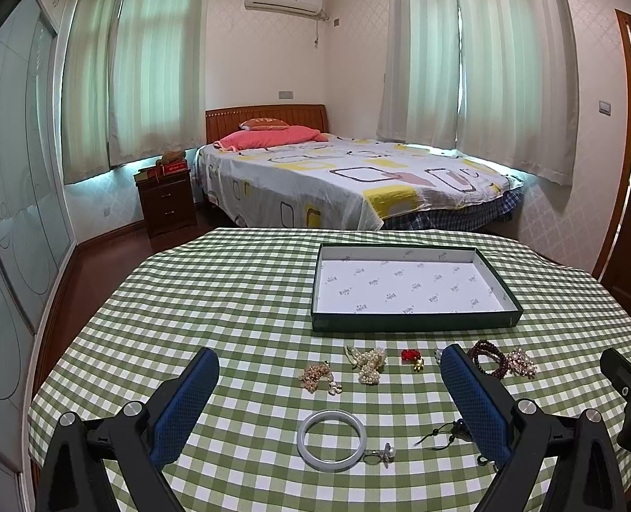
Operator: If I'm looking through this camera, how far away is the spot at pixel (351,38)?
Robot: Roughly 85.8 in
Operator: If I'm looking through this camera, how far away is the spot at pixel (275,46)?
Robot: Roughly 88.5 in
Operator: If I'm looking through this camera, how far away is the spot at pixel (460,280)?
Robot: Roughly 18.5 in
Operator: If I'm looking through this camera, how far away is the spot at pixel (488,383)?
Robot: Roughly 2.9 in
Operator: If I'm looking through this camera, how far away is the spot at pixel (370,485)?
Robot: Roughly 7.1 in
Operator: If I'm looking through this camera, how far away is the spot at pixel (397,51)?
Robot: Roughly 69.5 in
